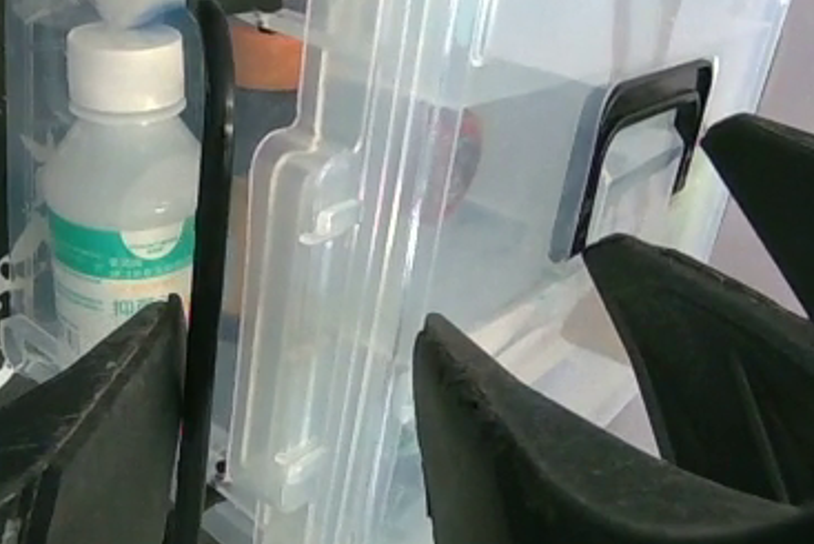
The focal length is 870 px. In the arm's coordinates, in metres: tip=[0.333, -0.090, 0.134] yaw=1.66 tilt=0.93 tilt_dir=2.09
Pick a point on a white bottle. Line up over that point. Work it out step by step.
White bottle: pixel (123, 176)
Going straight down, the gripper lands at: (294, 321)
Gap right in the image: about 0.026 m, ignoring height (the point only appears left of the landing spot because of the viewpoint)
Gap up in the image: about -0.009 m, ignoring height (the point only appears above the landing spot because of the viewpoint)
Image right, in the arm's axes = (cos(yaw), sin(yaw)) = (cos(1.66), sin(1.66)) = (-0.089, 0.996)
Image up, in the arm's axes = (-sin(yaw), cos(yaw)) = (-0.996, -0.089)
Move = gap right * image right + gap up * image up = 0.026 * (-0.089, 0.996) + (-0.009) * (-0.996, -0.089) = (0.007, 0.027) m
Goal = tip + move = (0.333, -0.090) + (0.007, 0.027) = (0.340, -0.063) m
Distance to move = sqrt(0.007^2 + 0.027^2) = 0.028 m
Already lined up (within 0.02 m)? 0.028 >= 0.02, so no
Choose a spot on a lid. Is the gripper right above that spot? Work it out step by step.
Lid: pixel (127, 72)
Going straight down, the gripper lands at: (294, 321)
Gap right in the image: about 0.032 m, ignoring height (the point only appears left of the landing spot because of the viewpoint)
Gap up in the image: about 0.016 m
Image right, in the arm's axes = (cos(yaw), sin(yaw)) = (cos(1.66), sin(1.66)) = (-0.089, 0.996)
Image up, in the arm's axes = (-sin(yaw), cos(yaw)) = (-0.996, -0.089)
Move = gap right * image right + gap up * image up = 0.032 * (-0.089, 0.996) + 0.016 * (-0.996, -0.089) = (-0.019, 0.030) m
Goal = tip + move = (0.333, -0.090) + (-0.019, 0.030) = (0.314, -0.060) m
Distance to move = sqrt((-0.019)^2 + 0.030^2) = 0.036 m
Lined up (within 0.02 m)? 0.036 >= 0.02, so no
